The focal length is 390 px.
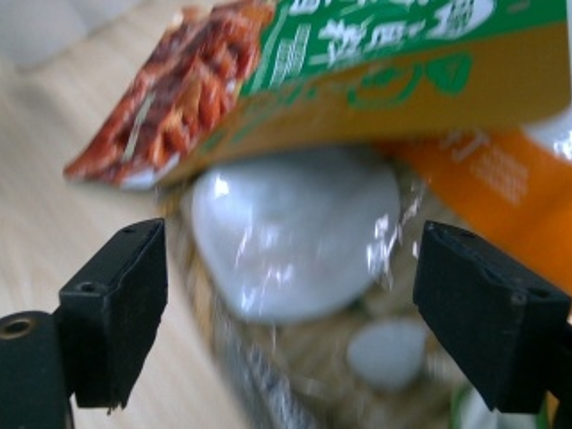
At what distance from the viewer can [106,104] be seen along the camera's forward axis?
0.243 m

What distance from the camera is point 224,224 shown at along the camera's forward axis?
0.154 m

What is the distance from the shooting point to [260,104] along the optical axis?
182 mm

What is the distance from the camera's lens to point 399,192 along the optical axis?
0.147m

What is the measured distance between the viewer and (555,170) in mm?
136

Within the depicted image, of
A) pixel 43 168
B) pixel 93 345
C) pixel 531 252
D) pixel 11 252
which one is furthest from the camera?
pixel 43 168

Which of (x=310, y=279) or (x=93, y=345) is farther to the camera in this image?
(x=310, y=279)

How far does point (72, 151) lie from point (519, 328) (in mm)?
238

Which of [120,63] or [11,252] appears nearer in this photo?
[11,252]

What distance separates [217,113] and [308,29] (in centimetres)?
6.2

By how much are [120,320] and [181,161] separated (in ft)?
0.415

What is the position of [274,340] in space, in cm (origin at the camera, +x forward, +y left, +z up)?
(13.1, 0.4, -4.3)

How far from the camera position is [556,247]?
0.399ft

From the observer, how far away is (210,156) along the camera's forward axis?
169 mm

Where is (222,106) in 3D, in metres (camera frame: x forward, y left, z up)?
(0.197, 0.033, 0.055)

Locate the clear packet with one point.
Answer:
(295, 242)

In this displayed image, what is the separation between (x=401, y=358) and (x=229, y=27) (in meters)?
0.195

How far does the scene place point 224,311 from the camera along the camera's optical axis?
0.488 ft
